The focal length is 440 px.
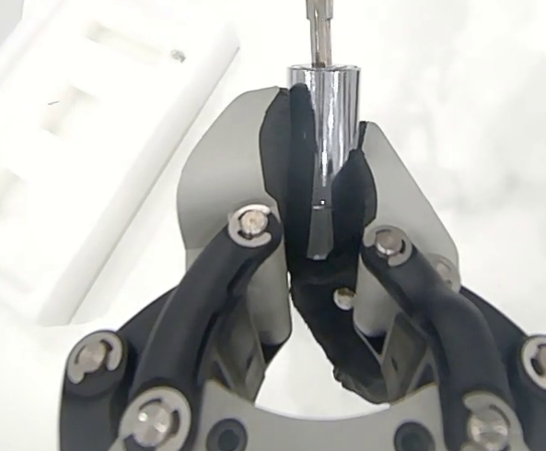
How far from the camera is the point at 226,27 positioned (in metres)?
0.405

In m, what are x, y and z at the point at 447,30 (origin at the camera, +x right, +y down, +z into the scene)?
(0.166, -0.182, 0.380)

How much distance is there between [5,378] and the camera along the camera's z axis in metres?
0.416

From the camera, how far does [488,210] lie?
351 mm

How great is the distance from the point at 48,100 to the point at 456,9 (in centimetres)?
40.4

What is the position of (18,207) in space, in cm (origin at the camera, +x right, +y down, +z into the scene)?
(-21.9, -1.6, 40.6)

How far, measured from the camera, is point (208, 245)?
88 mm

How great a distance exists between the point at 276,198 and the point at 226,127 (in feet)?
0.073

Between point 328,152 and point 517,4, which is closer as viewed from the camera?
point 328,152

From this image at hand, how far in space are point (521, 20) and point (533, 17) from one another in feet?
0.040

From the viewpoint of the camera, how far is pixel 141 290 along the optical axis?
40.5 centimetres

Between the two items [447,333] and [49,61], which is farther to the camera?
[49,61]

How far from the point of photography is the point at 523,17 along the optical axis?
36.5 centimetres

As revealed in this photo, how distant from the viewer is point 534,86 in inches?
13.99

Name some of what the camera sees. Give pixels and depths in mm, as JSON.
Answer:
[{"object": "lock", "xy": [327, 96], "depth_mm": 102}]

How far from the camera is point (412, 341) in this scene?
0.263 feet

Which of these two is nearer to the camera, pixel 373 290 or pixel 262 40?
pixel 373 290

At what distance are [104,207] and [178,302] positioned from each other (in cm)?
33.3
